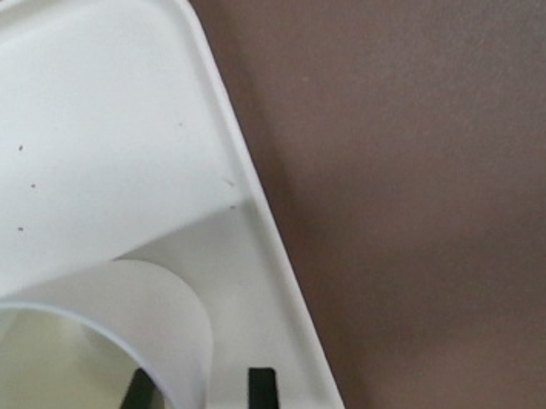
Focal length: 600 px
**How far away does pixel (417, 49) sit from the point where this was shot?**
Around 20 cm

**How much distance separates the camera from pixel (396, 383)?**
Around 21 cm

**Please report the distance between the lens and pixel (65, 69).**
Around 20 cm

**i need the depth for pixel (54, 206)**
Around 21 cm

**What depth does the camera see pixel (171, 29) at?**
Around 20 cm

